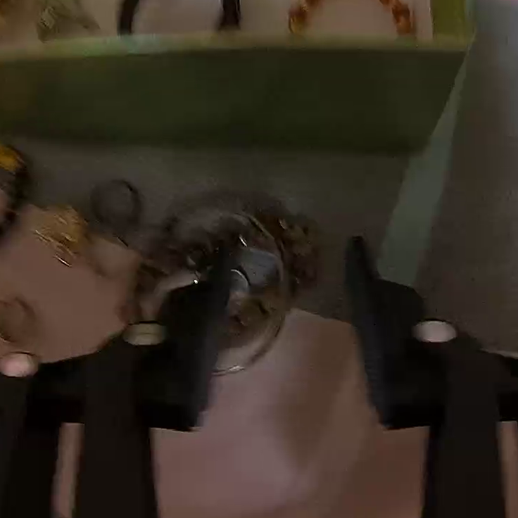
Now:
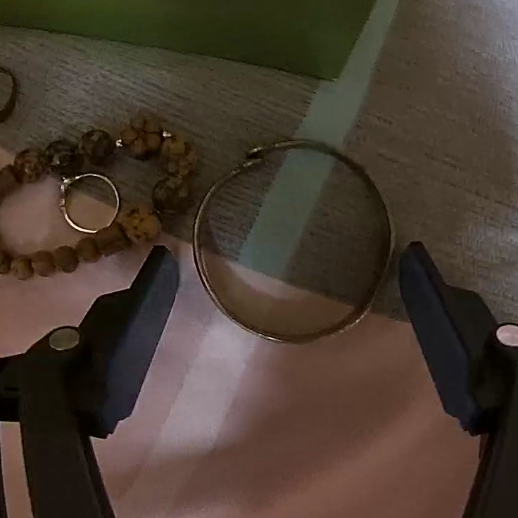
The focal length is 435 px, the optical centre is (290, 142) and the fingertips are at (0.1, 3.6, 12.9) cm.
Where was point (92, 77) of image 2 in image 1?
[206, 182]
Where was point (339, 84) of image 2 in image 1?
[426, 155]
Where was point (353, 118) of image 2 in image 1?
[442, 184]
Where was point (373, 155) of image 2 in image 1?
[463, 213]
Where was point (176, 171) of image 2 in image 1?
[300, 255]
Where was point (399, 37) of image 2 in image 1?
[471, 100]
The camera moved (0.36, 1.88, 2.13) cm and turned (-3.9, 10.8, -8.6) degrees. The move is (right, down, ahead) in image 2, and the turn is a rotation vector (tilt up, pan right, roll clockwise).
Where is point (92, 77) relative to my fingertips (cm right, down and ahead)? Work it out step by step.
Same point in image 1: (206, 182)
Lens distortion: too large to triangulate
Depth ≈ 13.5 cm
Right of the camera ≈ -6.7 cm
Down from the camera ≈ -2.2 cm
From the fingertips = (right, down, depth) − fingertips = (-6.7, -2.2, 13.5) − (0.1, 3.6, 12.9) = (-6.8, -5.8, 0.6) cm
Would closing now pinch that exact spot? no
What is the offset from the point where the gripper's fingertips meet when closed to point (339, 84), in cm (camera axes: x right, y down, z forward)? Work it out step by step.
Same point in image 1: (426, 155)
Lens distortion: small
Corrected for the turn = (426, 155) rotated by (3.9, -10.8, 8.6) degrees = (339, 139)
Shift in y = 139 − 84 = 55 px
Pixels from centre = 139 − 142 = -3 px
Depth = (focal length × move down − pixels from centre × move ahead) / shift = (435 × 1.88 − (-3) × 2.13) / 55 = (817.8 − (-6.39)) / 55 = 824.19 / 55 = 15.0 cm
Right of the camera = (x − centre x) × depth / focal length = (339 − 290) × 15.0 / 435 = 1.7 cm
Down from the camera = (y − centre y) × depth / focal length = (84 − 142) × 15.0 / 435 = -2.0 cm
From the fingertips = (right, down, depth) − fingertips = (1.7, -2.0, 15.0) − (0.1, 3.6, 12.9) = (1.6, -5.6, 2.1) cm
Would closing now pinch that exact spot? no
